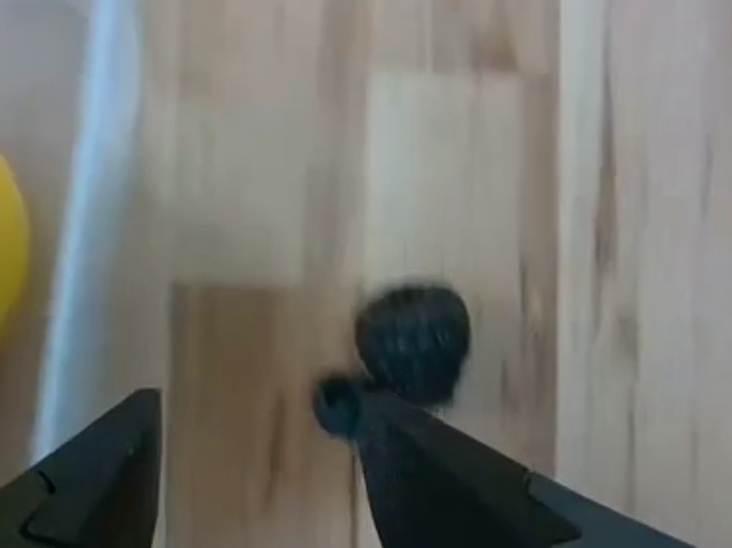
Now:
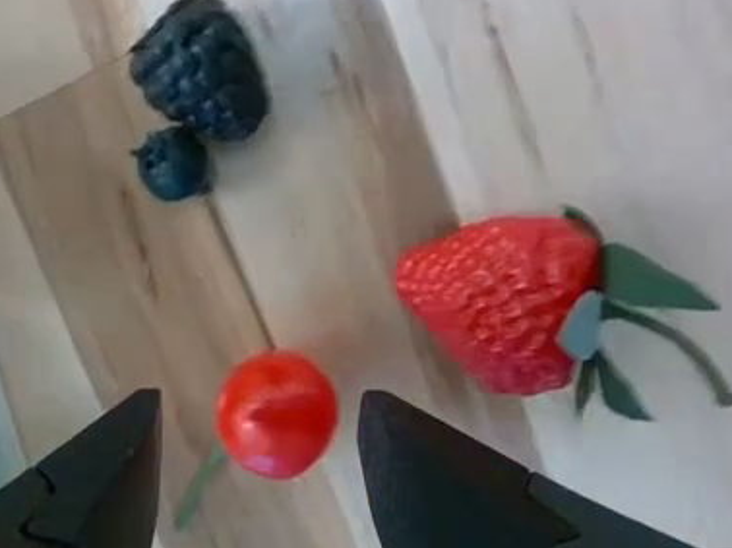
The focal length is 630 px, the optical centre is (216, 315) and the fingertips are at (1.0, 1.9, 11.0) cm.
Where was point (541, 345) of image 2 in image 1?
out of view
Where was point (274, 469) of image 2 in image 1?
out of view
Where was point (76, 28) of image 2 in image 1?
[302, 240]
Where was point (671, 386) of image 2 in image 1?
out of view
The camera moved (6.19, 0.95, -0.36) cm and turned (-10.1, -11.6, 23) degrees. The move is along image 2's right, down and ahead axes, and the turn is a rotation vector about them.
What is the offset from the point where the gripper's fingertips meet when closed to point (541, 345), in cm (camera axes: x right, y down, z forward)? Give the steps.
Same point in image 1: out of view, so can't triangulate
Estimated depth ≈ 9.8 cm
Right of the camera = (x - centre x) × depth / focal length = (541 - 216) × 9.8 / 630 = 5.1 cm
Down from the camera = (y - centre y) × depth / focal length = (345 - 315) × 9.8 / 630 = 0.5 cm
Offset = (right, down, depth) - fingertips = (5.1, 0.5, 9.8) - (1.0, 1.9, 11.0) = (4.1, -1.4, -1.2) cm
Would closing now pinch that exact spot? maybe
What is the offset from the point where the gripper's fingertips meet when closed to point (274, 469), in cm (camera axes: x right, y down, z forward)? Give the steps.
Same point in image 1: out of view, so can't triangulate
Estimated depth ≈ 11.9 cm
Right of the camera = (x - centre x) × depth / focal length = (274 - 216) × 11.9 / 630 = 1.1 cm
Down from the camera = (y - centre y) × depth / focal length = (469 - 315) × 11.9 / 630 = 2.9 cm
Offset = (right, down, depth) - fingertips = (1.1, 2.9, 11.9) - (1.0, 1.9, 11.0) = (0.1, 1.0, 0.9) cm
Would closing now pinch that exact spot? maybe
